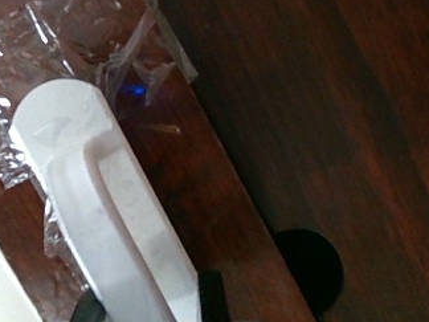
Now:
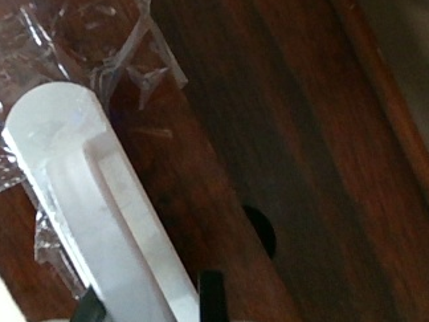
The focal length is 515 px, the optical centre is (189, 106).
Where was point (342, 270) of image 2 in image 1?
[428, 310]
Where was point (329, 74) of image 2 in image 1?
[414, 60]
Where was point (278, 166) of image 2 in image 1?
[347, 179]
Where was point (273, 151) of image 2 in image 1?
[340, 160]
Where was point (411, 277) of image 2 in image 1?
out of view
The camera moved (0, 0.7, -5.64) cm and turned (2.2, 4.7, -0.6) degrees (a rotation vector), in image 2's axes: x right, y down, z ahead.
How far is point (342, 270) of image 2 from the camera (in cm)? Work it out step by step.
In image 1: (428, 310)
Lens distortion: small
Without the rotation = (428, 310) rotated by (-2.2, -4.7, 0.6) degrees = (380, 328)
Disparity in y = 328 - 270 = 58 px
Pixels from centre = 328 - 106 = 222 px
Depth = (focal length * move down - pixels from centre * move ahead) / disparity = (515 * 0.7 - 222 * (-5.64)) / 58 = (360.5 - (-1252.08)) / 58 = 1612.58 / 58 = 27.8 cm
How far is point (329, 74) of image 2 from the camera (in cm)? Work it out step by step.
In image 1: (414, 60)
Lens distortion: small
Without the rotation = (414, 60) rotated by (-2.2, -4.7, 0.6) degrees = (365, 83)
Disparity in x = 365 - 329 = 36 px
Pixels from centre = 365 - 189 = 176 px
Depth = (focal length * move right - pixels from centre * move ahead) / disparity = (515 * 0 - 176 * (-5.64)) / 36 = (0 - (-992.64)) / 36 = 992.64 / 36 = 27.6 cm
